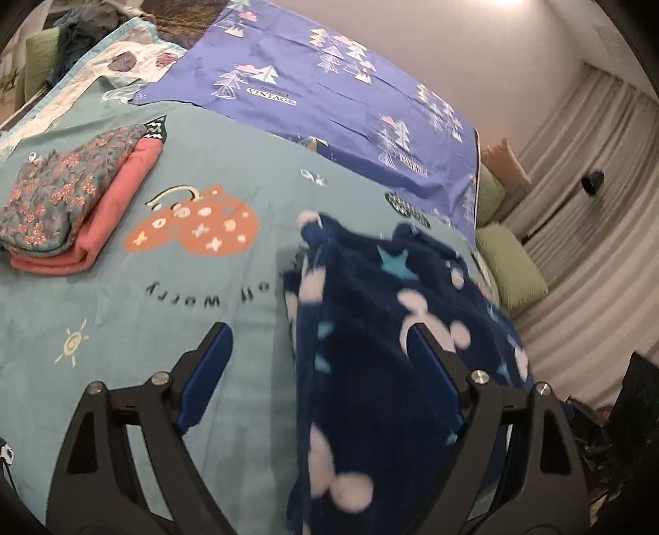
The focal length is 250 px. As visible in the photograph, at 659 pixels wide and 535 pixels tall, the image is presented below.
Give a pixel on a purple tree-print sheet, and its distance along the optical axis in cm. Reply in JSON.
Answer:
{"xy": [330, 82], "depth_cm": 79.2}

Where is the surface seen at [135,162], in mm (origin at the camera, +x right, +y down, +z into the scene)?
(-253, -135, 263)

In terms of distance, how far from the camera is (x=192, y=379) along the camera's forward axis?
69 mm

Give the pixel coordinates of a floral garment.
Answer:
(54, 198)

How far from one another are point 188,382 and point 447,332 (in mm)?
216

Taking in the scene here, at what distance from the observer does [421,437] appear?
12.9cm

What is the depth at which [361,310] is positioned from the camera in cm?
18.2

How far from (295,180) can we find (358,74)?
2.774ft

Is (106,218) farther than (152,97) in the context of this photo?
No

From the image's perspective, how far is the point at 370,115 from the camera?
83.0 cm

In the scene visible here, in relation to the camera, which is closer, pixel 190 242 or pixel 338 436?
pixel 338 436

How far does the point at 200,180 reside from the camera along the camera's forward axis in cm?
28.7

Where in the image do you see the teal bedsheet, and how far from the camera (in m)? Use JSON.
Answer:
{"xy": [124, 309], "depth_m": 0.160}

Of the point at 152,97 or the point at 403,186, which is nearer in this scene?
the point at 152,97

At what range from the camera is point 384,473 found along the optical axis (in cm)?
10.8

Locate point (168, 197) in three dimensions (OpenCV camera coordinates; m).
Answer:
(-0.179, -0.075, 0.257)

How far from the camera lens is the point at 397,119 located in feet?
2.972

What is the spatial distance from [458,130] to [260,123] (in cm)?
109.2

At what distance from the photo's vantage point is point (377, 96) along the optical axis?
87.2cm

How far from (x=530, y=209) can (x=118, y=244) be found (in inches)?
73.97
